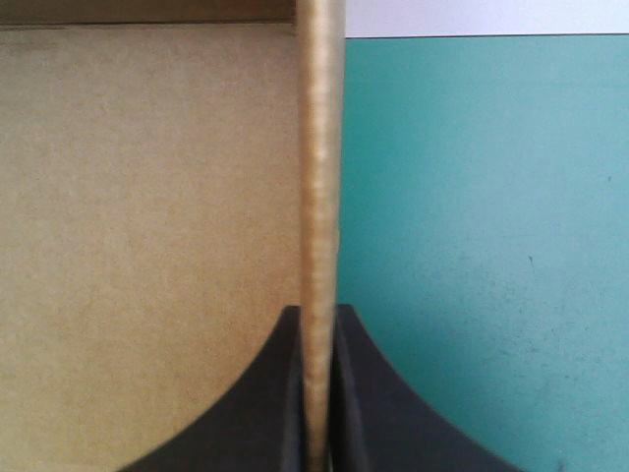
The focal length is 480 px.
| the spot at pixel (17, 252) distance from viewpoint | 187 millimeters |
| the spot at pixel (572, 302) ↔ the spot at pixel (28, 74) distance | 367 millimeters |
| range to the spot at pixel (538, 106) | 427 millimeters |
| the spot at pixel (418, 307) to the spot at pixel (139, 222) straight line | 278 millimeters |
